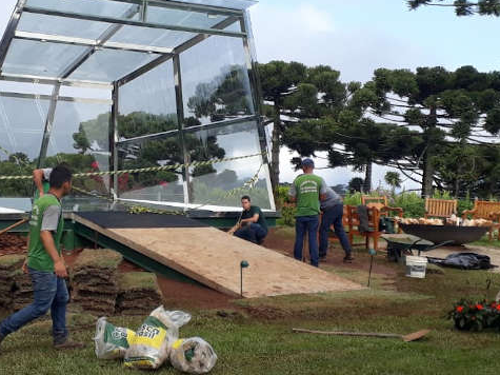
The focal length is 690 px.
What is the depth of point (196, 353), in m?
5.180
